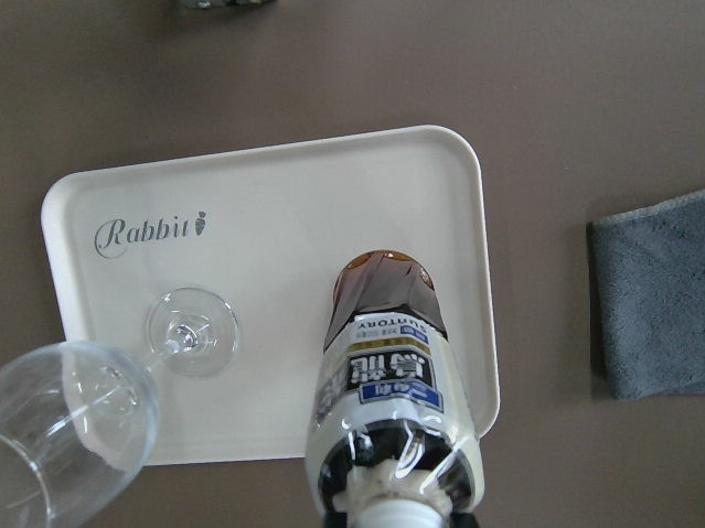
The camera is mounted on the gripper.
Question: Let me know the depth of the plate @ (x=265, y=165).
1: 13.8 inches
2: 6.5 inches
3: 3.0 inches
4: 29.6 inches
Answer: 1

Question: For this image, determine the depth of the surface at (x=298, y=354).
1: 31.6 inches
2: 14.5 inches
Answer: 2

Question: Compute the norm of the vector from the surface at (x=470, y=308) to the plate @ (x=265, y=165).
1: 6.8 inches
2: 3.6 inches
Answer: 1

Question: The surface at (x=456, y=376) is it farther from camera than the surface at (x=228, y=410)?
1: Yes
2: No
Answer: 2

Question: Please tell me the depth of the surface at (x=360, y=158) as seen from the camera.
1: 13.5 inches
2: 6.4 inches
3: 3.1 inches
Answer: 1

Question: Could you check which is nearer to the camera, the surface at (x=152, y=411) or the surface at (x=470, y=308)?
1: the surface at (x=152, y=411)
2: the surface at (x=470, y=308)
Answer: 1

Question: How far back from the lens is the surface at (x=651, y=259)?
1: 3.3 inches
2: 1.7 inches
3: 6.6 inches
4: 13.0 inches
Answer: 4

Question: What is the true 3D distance from the surface at (x=298, y=354) to the surface at (x=228, y=410)?
1: 2.7 inches
2: 4.4 inches
3: 7.2 inches
Answer: 1

